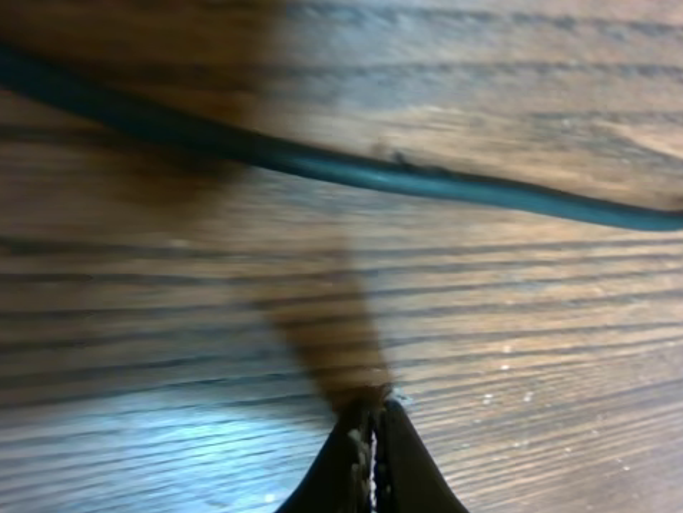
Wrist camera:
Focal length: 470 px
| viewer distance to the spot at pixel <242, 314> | 7.6 centimetres |
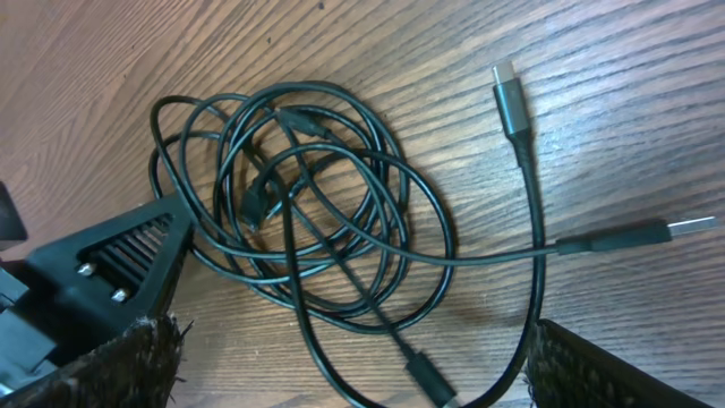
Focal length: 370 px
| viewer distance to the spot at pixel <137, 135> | 31.6 centimetres |
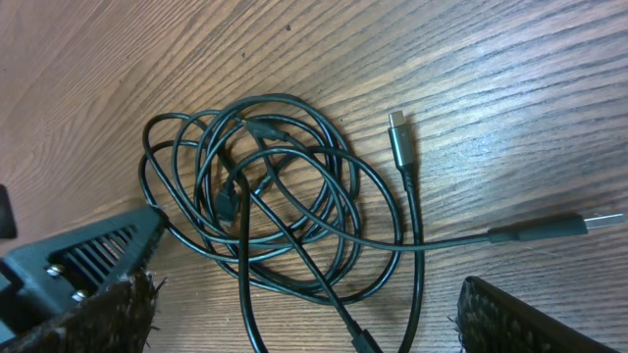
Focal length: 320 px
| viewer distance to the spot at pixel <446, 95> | 16.9 centimetres |
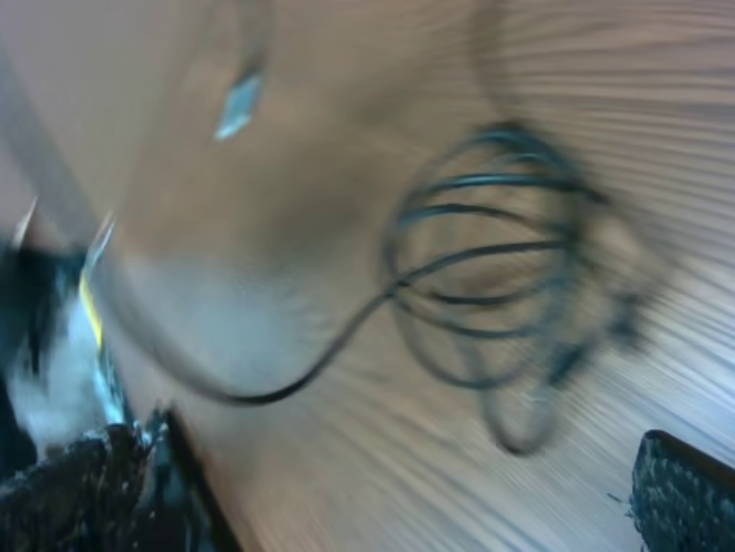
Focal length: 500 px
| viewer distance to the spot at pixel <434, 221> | 37.5 centimetres |
